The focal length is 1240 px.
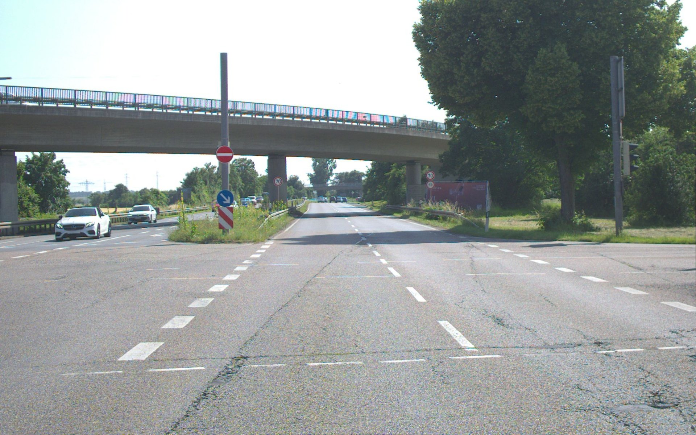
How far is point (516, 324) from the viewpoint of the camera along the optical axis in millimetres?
15041

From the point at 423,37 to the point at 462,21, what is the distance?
92.0 inches

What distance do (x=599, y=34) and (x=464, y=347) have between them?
3919cm

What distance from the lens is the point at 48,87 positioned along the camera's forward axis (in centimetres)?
6770

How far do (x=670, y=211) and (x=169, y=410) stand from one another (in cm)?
5769

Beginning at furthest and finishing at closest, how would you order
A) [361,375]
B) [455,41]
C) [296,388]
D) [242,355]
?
[455,41] > [242,355] > [361,375] > [296,388]

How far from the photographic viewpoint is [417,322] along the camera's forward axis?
598 inches

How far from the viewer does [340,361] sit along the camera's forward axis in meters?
11.6

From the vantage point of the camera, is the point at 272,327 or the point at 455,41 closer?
the point at 272,327

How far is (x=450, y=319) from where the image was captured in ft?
50.9

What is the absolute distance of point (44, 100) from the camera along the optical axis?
6921 centimetres

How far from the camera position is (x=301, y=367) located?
11.2 metres

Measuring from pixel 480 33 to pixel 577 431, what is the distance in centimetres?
4488

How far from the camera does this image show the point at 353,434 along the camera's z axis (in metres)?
8.00

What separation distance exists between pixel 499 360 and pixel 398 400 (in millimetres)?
2434

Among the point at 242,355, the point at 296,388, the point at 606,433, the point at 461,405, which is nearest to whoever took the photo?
the point at 606,433

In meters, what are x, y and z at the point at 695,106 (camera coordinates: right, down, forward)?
(14.43, -4.39, 51.24)

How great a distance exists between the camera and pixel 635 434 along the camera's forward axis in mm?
8170

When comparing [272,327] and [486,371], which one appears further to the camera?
[272,327]

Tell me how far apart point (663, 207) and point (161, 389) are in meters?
57.0

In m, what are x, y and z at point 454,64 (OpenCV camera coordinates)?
(4.57, -6.22, 52.32)

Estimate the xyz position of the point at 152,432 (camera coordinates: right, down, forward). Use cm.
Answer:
(-125, 141, 805)

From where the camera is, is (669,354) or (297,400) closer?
(297,400)
